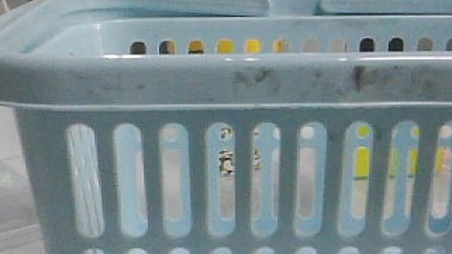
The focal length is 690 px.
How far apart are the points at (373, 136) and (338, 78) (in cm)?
3.9
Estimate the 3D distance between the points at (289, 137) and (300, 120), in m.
0.008
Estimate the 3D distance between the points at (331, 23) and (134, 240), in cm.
23.1
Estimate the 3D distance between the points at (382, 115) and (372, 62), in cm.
3.2
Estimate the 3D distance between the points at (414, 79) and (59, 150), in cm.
14.5
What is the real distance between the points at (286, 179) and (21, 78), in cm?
11.2
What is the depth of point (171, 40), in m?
0.460
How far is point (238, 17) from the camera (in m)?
0.458
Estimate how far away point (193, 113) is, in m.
0.280
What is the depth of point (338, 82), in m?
0.254
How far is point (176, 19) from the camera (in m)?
0.460
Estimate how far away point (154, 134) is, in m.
0.284
